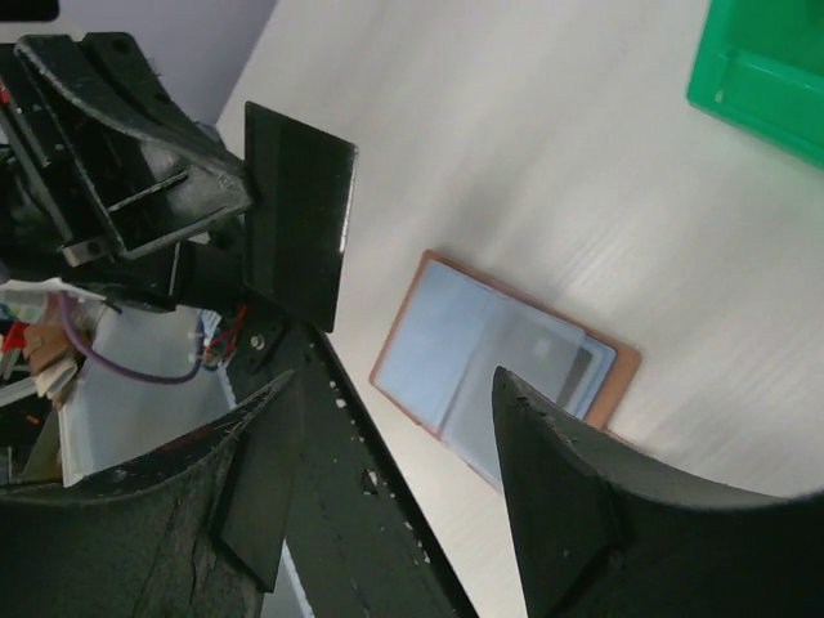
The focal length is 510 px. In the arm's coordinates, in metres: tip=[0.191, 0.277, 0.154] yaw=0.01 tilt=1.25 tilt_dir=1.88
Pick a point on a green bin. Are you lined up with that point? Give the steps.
Green bin: pixel (760, 63)
Going straight down, the gripper lands at: (589, 409)
Gap right in the picture ≈ 0.096 m
Gap up in the picture ≈ 0.122 m
Picture right, in the arm's axes = (cos(yaw), sin(yaw)) = (cos(0.01), sin(0.01)) = (1.000, 0.010)
Picture up, in the arm's axes = (-sin(yaw), cos(yaw)) = (-0.010, 1.000)
Move = gap right × picture right + gap up × picture up = 0.096 × (1.000, 0.010) + 0.122 × (-0.010, 1.000) = (0.095, 0.123) m
New position = tip + move = (0.191, 0.277) + (0.095, 0.123) = (0.286, 0.400) m
Length of the move = √(0.095² + 0.123²) = 0.155 m
Lined up (within 0.02 m)? 0.155 ≥ 0.02, so no
